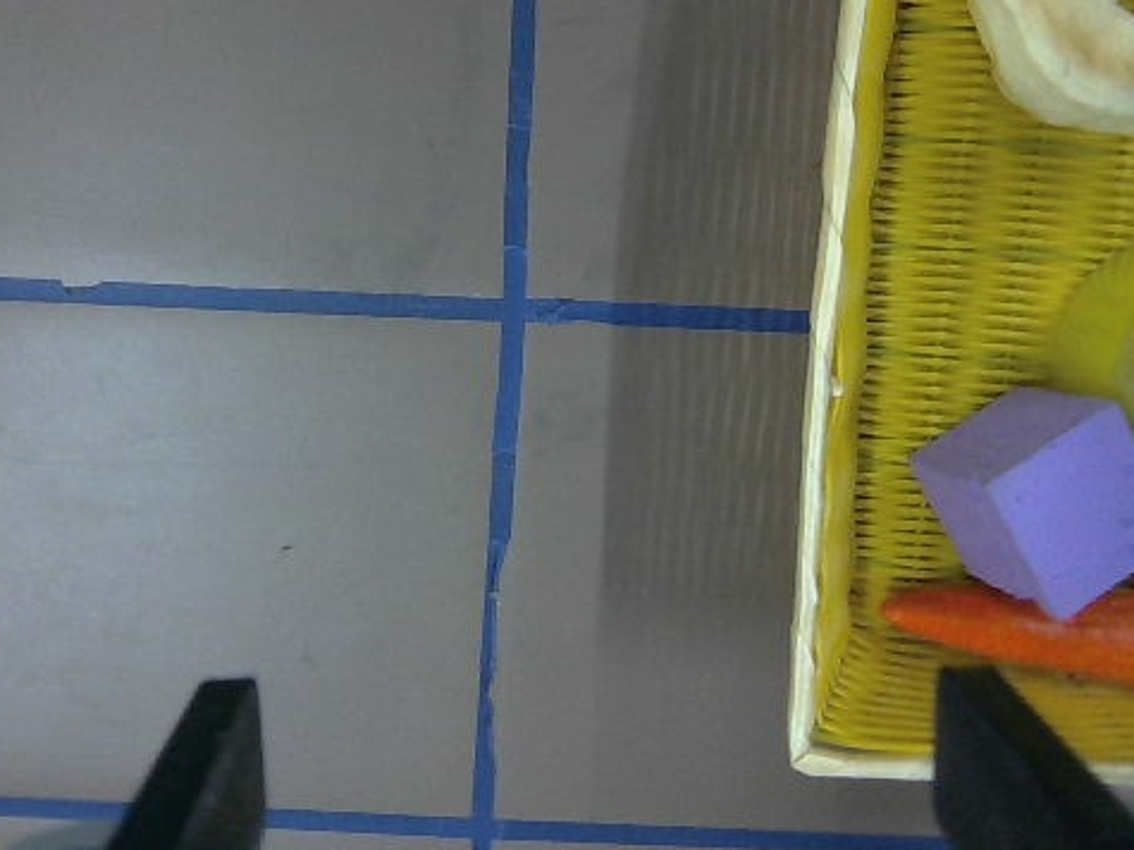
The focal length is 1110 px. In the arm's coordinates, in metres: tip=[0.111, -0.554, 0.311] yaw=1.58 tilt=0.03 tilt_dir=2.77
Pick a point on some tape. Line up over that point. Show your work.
Tape: at (1128, 313)
Spot straight below the gripper: (537, 377)
Offset right in the image ≈ 0.226 m
Offset up in the image ≈ 0.025 m
Image right, in the arm's axes = (cos(yaw), sin(yaw)) = (cos(1.58), sin(1.58)) = (-0.009, 1.000)
Image up, in the arm's axes = (-sin(yaw), cos(yaw)) = (-1.000, -0.009)
Move = offset right × image right + offset up × image up = 0.226 × (-0.009, 1.000) + 0.025 × (-1.000, -0.009) = (-0.027, 0.226) m
Goal = tip + move = (0.111, -0.554) + (-0.027, 0.226) = (0.084, -0.328) m
Distance to move = √((-0.027)² + 0.226²) = 0.228 m
Lined up before moving (within 0.02 m)? 0.228 ≥ 0.02, so no
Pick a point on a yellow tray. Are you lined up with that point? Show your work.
Yellow tray: at (968, 213)
Spot straight below the gripper: (537, 377)
Offset right in the image ≈ 0.178 m
Offset up in the image ≈ 0.064 m
Image right, in the arm's axes = (cos(yaw), sin(yaw)) = (cos(1.58), sin(1.58)) = (-0.009, 1.000)
Image up, in the arm's axes = (-sin(yaw), cos(yaw)) = (-1.000, -0.009)
Move = offset right × image right + offset up × image up = 0.178 × (-0.009, 1.000) + 0.064 × (-1.000, -0.009) = (-0.066, 0.177) m
Goal = tip + move = (0.111, -0.554) + (-0.066, 0.177) = (0.045, -0.377) m
Distance to move = √((-0.066)² + 0.177²) = 0.189 m
Lined up (within 0.02 m)? 0.189 ≥ 0.02, so no
